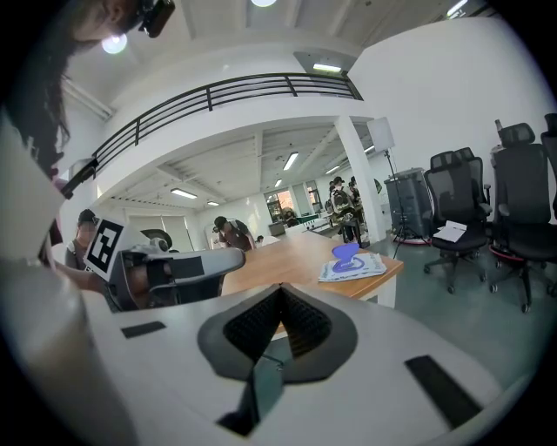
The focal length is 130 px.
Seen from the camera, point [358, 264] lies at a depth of 39 centimetres.
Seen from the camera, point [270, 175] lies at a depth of 462 centimetres.
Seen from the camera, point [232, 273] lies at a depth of 76 centimetres.
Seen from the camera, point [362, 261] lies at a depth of 39 centimetres.
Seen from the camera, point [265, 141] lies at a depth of 268 centimetres.
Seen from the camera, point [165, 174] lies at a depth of 209 centimetres.
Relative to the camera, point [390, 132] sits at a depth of 116 centimetres.
